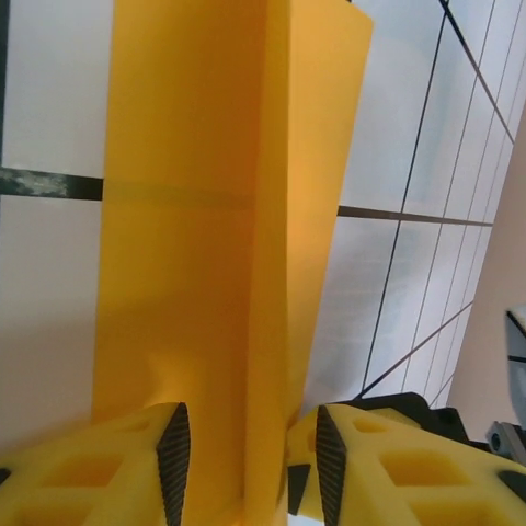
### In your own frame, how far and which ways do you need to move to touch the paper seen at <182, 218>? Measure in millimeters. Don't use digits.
Sixteen millimetres left, thirty-nine millimetres up, twenty-two millimetres forward

